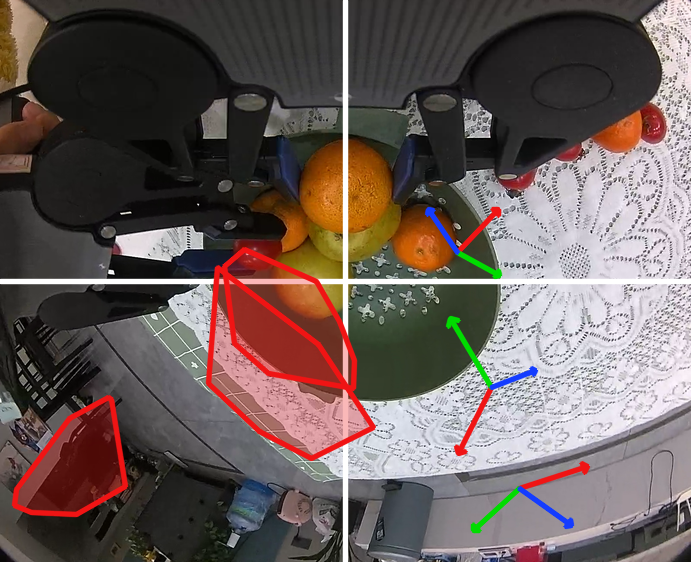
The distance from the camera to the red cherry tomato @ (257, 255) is 193 mm.
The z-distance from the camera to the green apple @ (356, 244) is 191 mm.
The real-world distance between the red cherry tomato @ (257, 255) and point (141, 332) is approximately 1517 mm.
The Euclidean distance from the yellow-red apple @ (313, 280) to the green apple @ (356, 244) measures 54 mm.
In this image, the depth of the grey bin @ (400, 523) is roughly 1139 mm.
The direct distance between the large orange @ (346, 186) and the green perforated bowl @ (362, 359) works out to 177 mm.
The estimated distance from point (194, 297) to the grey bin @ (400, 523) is 1425 mm.
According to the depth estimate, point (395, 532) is 1098 mm from the camera.
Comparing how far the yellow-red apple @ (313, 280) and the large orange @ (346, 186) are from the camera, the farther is the yellow-red apple.
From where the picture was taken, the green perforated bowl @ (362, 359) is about 270 mm away.
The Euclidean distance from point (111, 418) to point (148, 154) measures 4413 mm.
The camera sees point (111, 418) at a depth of 2930 mm.
